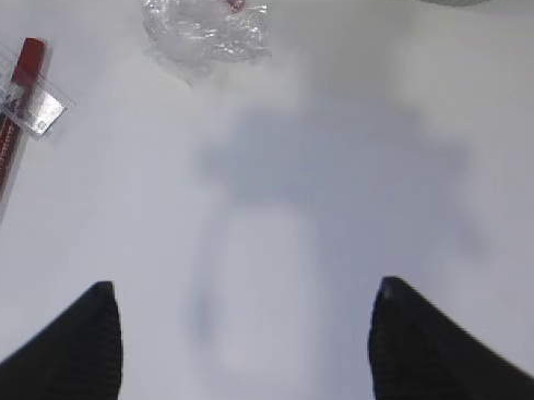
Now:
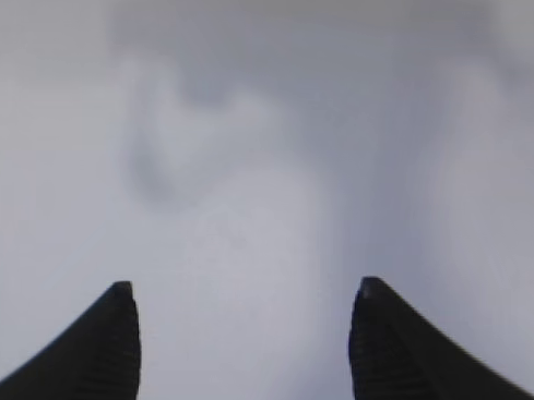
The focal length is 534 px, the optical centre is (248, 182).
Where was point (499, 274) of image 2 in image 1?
[482, 315]
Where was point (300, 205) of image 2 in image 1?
[344, 228]
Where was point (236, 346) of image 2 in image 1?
[271, 327]
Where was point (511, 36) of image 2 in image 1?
[507, 146]
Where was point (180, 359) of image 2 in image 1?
[225, 328]
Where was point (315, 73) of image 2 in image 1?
[372, 139]
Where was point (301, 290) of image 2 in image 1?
[331, 293]
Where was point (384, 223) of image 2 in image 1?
[402, 256]
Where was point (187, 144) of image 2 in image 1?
[274, 166]
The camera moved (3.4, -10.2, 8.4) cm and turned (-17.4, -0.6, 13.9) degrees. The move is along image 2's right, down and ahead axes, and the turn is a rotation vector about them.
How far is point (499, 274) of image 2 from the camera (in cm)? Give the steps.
Same point in image 1: (482, 315)
Lens distortion: small
Corrected for the turn = (482, 315) rotated by (17.4, 0.6, -13.9) degrees = (491, 92)
Disparity in y = 92 - 274 = -182 px
Pixels from centre = 92 - 182 = -90 px
Depth = (focal length · move down - pixels from centre · move ahead) / disparity = (534 · (-10.2) - (-90) · 8.4) / (-182) = (-5446.8 - (-756)) / (-182) = -4690.8 / (-182) = 25.8 cm
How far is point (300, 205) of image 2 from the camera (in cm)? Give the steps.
Same point in image 1: (344, 228)
Lens distortion: small
Corrected for the turn = (344, 228) rotated by (17.4, 0.6, -13.9) degrees = (341, 39)
Disparity in y = 39 - 205 = -166 px
Pixels from centre = 39 - 182 = -143 px
Depth = (focal length · move down - pixels from centre · move ahead) / disparity = (534 · (-10.2) - (-143) · 8.4) / (-166) = (-5446.8 - (-1201.2)) / (-166) = -4245.6 / (-166) = 25.6 cm
